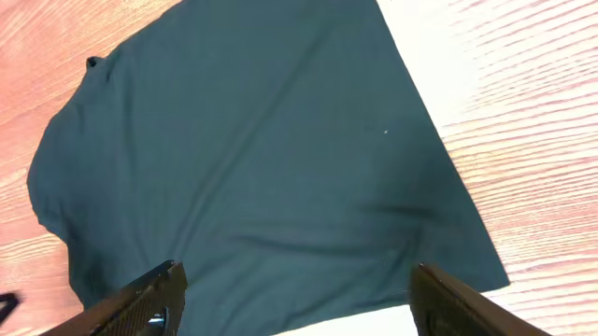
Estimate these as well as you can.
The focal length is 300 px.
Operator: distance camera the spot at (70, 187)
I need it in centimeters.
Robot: Estimated at 50.1 centimeters.
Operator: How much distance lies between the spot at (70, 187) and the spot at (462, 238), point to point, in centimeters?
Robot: They're about 58.7 centimeters apart.
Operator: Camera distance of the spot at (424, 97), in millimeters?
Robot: Roughly 329 millimeters.
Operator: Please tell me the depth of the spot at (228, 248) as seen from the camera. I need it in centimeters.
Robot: The spot at (228, 248) sits about 42.1 centimeters away.
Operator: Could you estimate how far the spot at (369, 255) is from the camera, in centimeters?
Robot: 36.4 centimeters from the camera.
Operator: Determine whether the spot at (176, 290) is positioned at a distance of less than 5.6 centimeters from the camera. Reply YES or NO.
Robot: NO
